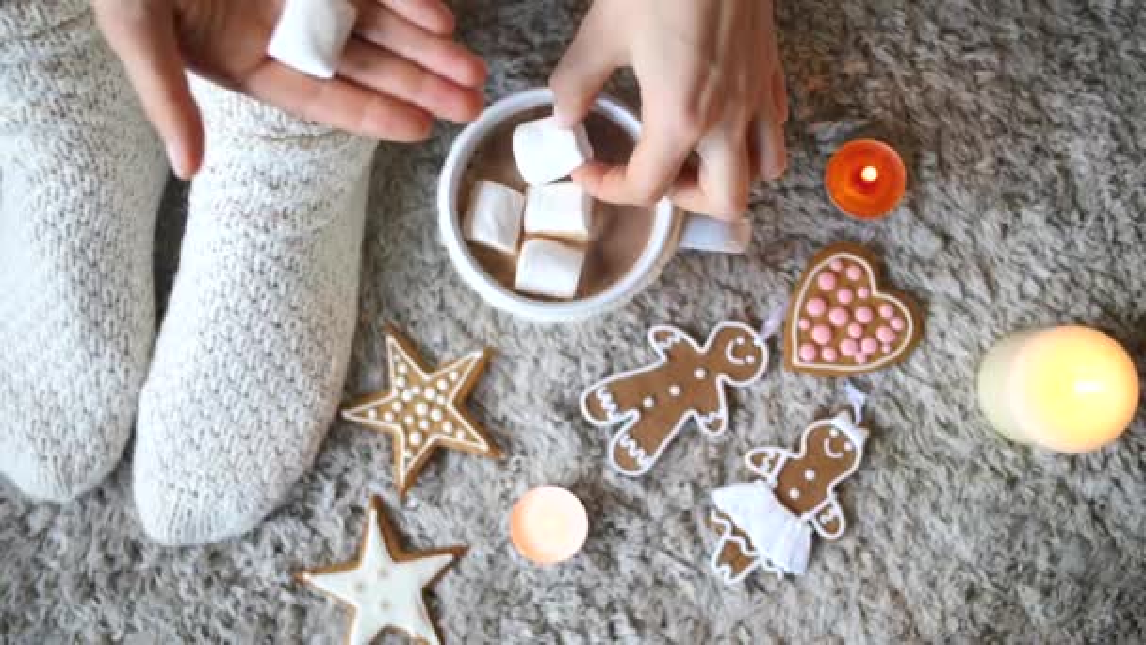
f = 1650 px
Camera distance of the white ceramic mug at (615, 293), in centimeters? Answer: Estimated at 74.5cm.
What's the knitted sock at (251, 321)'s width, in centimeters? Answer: The knitted sock at (251, 321): about 8.4cm.
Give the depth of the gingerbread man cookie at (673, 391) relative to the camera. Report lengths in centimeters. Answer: It's roughly 77.6cm from the lens.
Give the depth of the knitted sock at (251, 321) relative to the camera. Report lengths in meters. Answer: That's 0.746m.
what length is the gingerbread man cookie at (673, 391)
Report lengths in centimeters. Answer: It comes to about 8.6cm.
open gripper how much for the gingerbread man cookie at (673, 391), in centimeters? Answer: Maybe 5.6cm.
